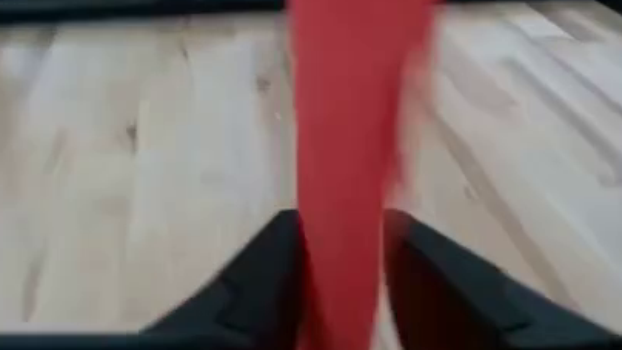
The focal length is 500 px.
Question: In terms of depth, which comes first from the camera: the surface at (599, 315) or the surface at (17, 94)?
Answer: the surface at (599, 315)

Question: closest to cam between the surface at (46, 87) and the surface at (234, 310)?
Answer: the surface at (234, 310)

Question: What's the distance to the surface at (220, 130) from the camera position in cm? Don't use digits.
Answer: thirty-seven centimetres

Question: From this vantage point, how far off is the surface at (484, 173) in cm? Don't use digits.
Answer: thirty-four centimetres

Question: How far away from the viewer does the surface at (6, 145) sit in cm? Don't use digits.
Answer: thirty-four centimetres

